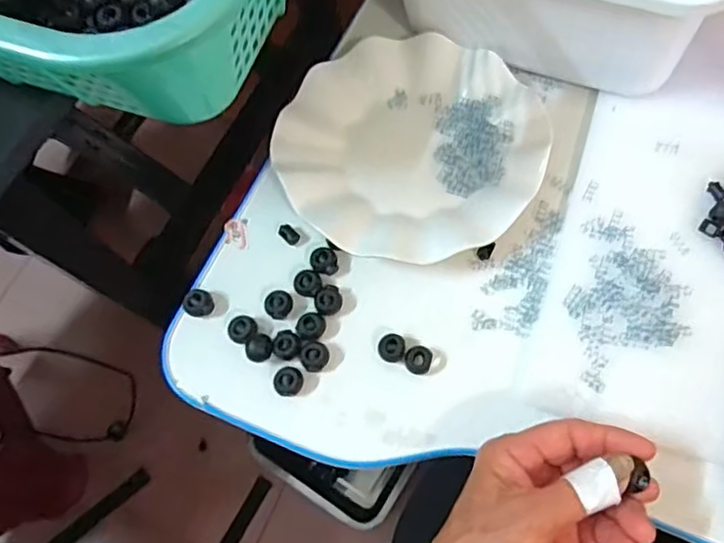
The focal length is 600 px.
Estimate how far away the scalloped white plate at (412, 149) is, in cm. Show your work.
Opposite edges: (270, 149), (551, 149)
Physical span ≈ 19.8 cm
Apparent span = 551 − 270 = 281 px
Depth = focal length × physical span / apparent span = 600 × 19.8 / 281 = 42.3 cm
